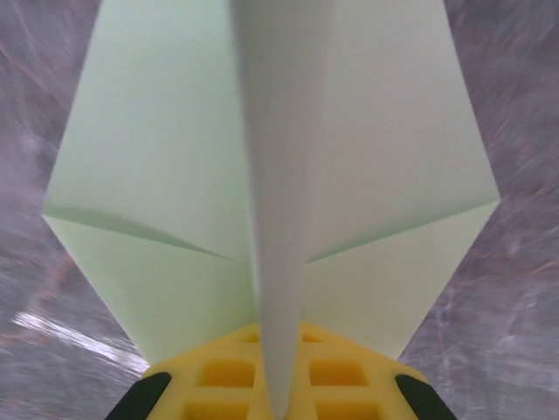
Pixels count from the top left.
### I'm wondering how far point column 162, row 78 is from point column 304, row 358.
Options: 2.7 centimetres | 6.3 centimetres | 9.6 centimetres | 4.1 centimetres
6.3 centimetres

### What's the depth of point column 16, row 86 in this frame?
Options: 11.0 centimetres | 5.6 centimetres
11.0 centimetres

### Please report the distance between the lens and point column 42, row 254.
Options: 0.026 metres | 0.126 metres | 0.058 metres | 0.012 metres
0.126 metres

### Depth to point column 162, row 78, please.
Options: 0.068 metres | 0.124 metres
0.068 metres

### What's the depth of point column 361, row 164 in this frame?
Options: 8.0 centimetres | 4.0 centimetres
8.0 centimetres

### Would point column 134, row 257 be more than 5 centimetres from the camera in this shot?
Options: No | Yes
Yes

